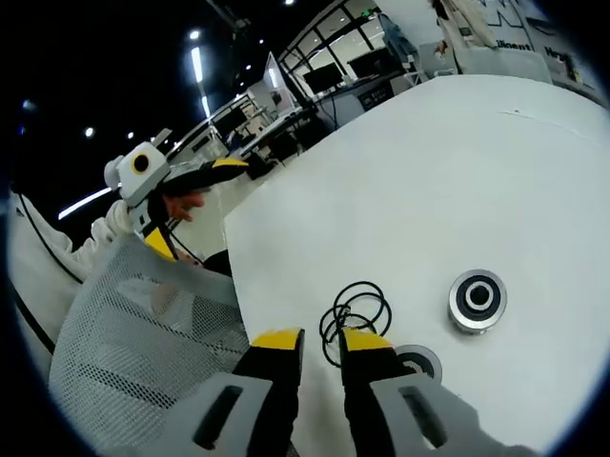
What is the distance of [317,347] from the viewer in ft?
0.460

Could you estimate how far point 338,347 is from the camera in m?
0.133

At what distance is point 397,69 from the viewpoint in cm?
162.6

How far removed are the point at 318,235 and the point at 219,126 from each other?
11.943ft

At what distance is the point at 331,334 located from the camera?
0.144m

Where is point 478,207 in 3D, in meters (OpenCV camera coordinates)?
(0.154, -0.025, 0.143)

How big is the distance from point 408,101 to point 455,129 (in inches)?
12.83

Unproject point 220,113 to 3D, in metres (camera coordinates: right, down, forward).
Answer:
(-2.528, -3.206, 4.266)

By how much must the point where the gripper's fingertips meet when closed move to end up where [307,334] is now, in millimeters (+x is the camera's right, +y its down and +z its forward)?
(-11, 23, 29)

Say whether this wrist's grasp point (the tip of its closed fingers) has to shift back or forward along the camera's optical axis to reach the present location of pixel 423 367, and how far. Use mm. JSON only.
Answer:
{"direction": "back", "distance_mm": 46}

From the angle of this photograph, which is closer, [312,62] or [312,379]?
[312,379]

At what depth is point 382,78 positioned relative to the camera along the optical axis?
159.9 centimetres

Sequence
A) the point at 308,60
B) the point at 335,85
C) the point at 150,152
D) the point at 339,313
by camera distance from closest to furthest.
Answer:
the point at 339,313, the point at 150,152, the point at 335,85, the point at 308,60

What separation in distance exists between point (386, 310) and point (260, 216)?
11.91 inches

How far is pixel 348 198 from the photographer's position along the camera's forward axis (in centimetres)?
26.3

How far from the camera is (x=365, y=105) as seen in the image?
174.9cm

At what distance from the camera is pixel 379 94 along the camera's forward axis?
172.5 cm

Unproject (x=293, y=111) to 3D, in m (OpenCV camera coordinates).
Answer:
(-0.072, -0.397, 0.569)

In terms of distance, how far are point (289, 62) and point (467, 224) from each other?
17.807 feet

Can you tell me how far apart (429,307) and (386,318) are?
0.106 ft

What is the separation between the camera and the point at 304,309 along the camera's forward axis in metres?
0.175

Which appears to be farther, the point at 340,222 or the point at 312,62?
the point at 312,62

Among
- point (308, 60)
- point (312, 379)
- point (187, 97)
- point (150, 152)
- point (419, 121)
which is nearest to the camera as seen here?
point (312, 379)

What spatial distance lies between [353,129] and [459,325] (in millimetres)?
528

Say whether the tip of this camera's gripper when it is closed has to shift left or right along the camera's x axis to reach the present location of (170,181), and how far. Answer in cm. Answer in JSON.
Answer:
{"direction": "left", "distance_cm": 19.7}

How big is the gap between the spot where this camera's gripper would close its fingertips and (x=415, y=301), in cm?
6.9

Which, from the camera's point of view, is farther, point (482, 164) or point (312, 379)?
point (482, 164)
